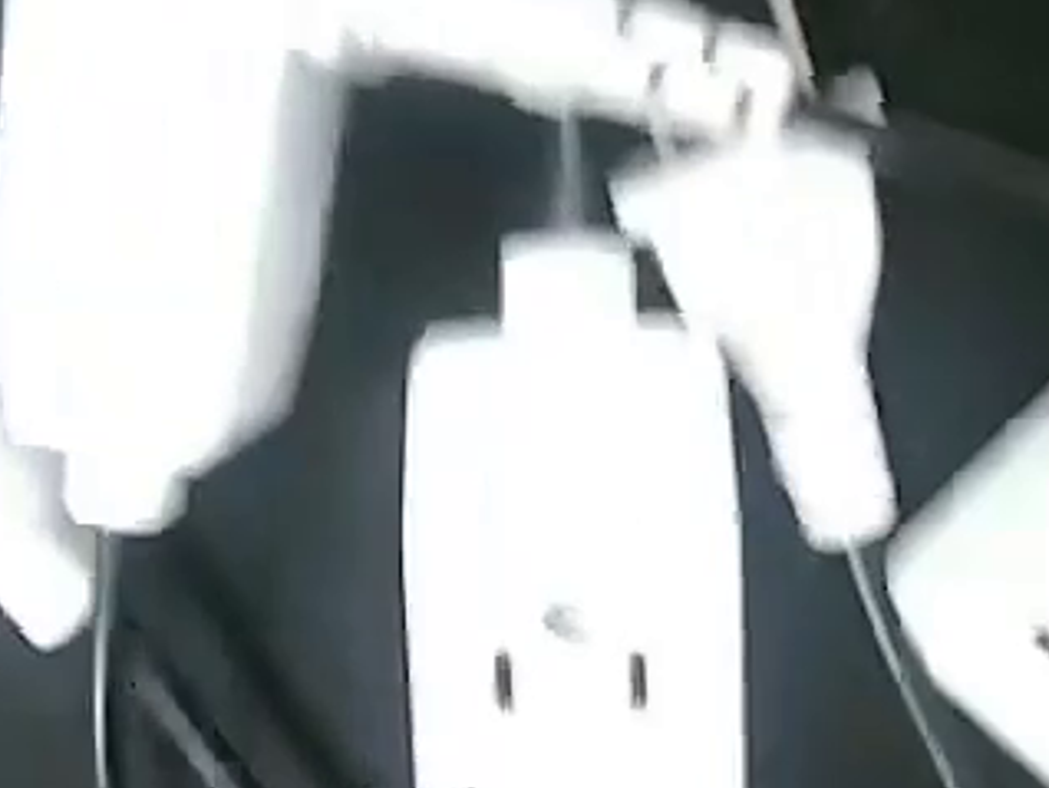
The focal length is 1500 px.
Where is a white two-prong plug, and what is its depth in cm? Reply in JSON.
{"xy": [803, 272], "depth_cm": 12.8}
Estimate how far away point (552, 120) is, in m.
0.134
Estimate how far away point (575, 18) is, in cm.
12.0
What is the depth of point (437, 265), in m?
0.139
